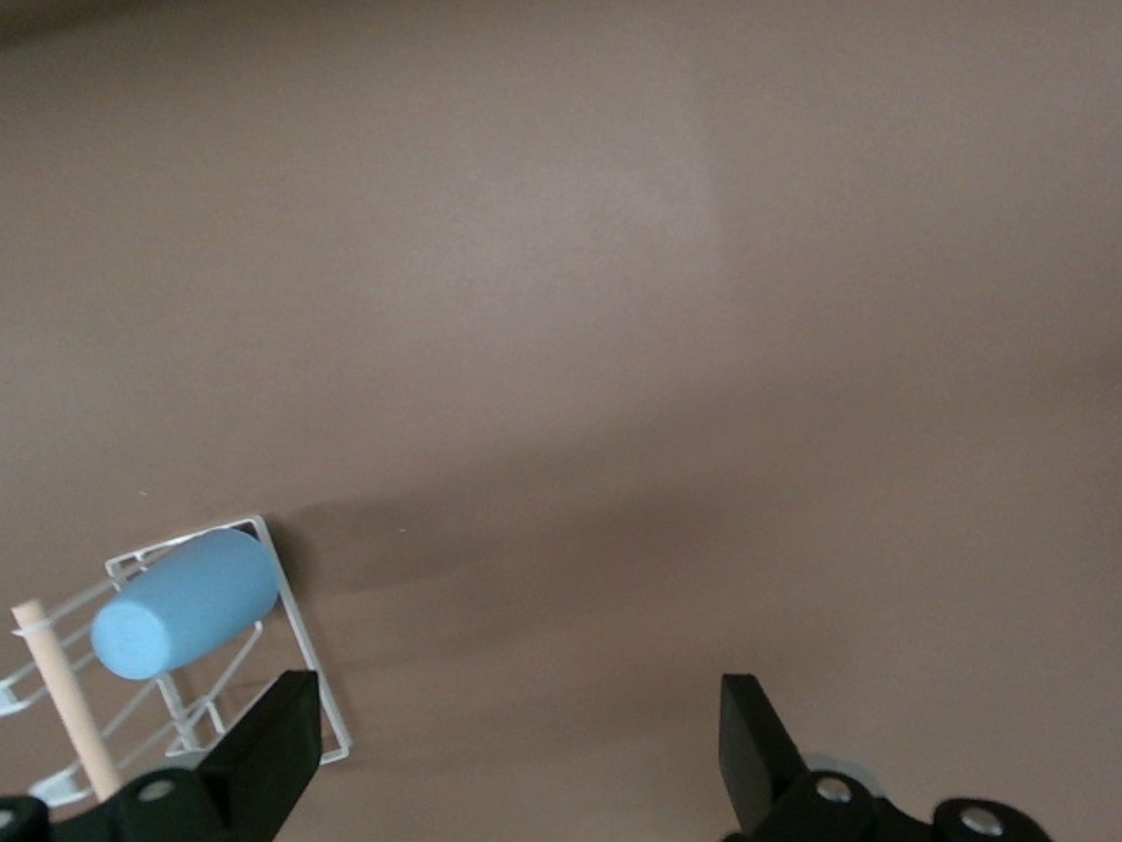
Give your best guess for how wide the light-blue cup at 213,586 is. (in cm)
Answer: 7.2 cm
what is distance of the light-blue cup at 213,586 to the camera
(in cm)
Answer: Depth: 47.5 cm.
